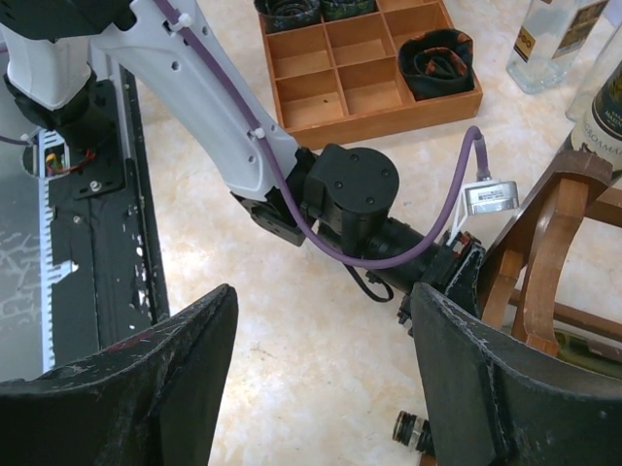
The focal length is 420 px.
what depth is point (80, 318) at
A rough figure will do. Tell me briefly. 0.51 metres, roughly.
Point (235, 125) closer than point (372, 342)? yes
Along the camera's depth axis, how much farther is point (28, 197) than point (527, 320)? A rough figure will do. Tell me briefly. Estimated 0.37 metres.
